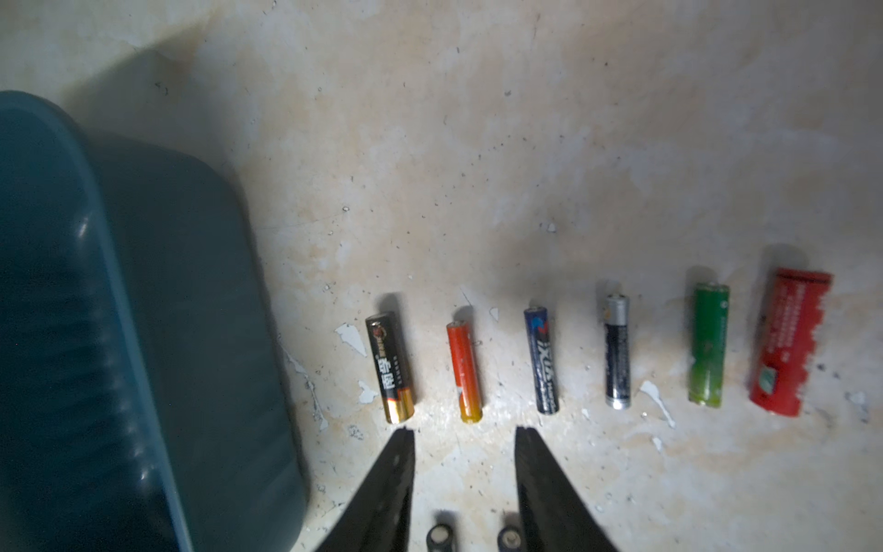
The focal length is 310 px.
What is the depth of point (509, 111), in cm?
13.2
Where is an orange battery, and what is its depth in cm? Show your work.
Pixel: (458, 328)
Opposite edges: (457, 321), (473, 423)
Size in the image = √((473 − 457)² + (423 − 321)²) = 103 px
Real size ≈ 4.4 cm
Depth = focal length × real size ÷ size in the image = 310 × 4.4 ÷ 103 = 13.2 cm
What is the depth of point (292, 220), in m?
0.167
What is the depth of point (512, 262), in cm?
13.8
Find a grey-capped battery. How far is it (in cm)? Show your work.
Pixel: (617, 301)
Opposite edges: (616, 294), (618, 409)
Size in the image = √((618 − 616)² + (409 − 294)²) = 115 px
Real size ≈ 4.3 cm
Depth = focal length × real size ÷ size in the image = 310 × 4.3 ÷ 115 = 11.6 cm
